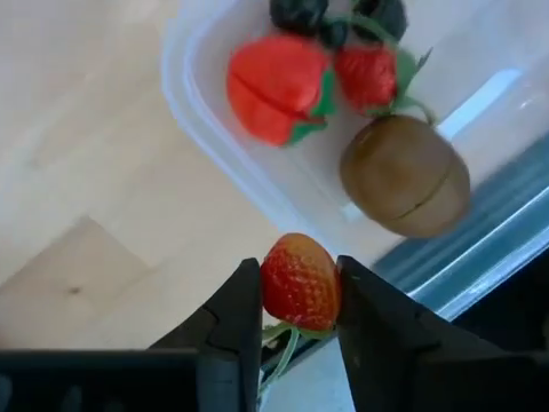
Which has the lower depth value, the small red strawberry at pixel [299, 280] or the brown kiwi at pixel [405, 173]? -> The small red strawberry
Work out whether the surface at [215, 327] or the surface at [277, 359] is the more distant one. -> The surface at [277, 359]
Please determine whether the surface at [501, 103] is closer to the camera than the surface at [68, 111]. Reply YES or NO. -> NO
What's the depth of the surface at [8, 115] in this frame? -> 16.1 centimetres
Does the surface at [165, 279] or the surface at [184, 78] sit farther from the camera? -> The surface at [165, 279]
what's the real distance the surface at [68, 111] to the small red strawberry at pixel [299, 280] -> 14.1 centimetres
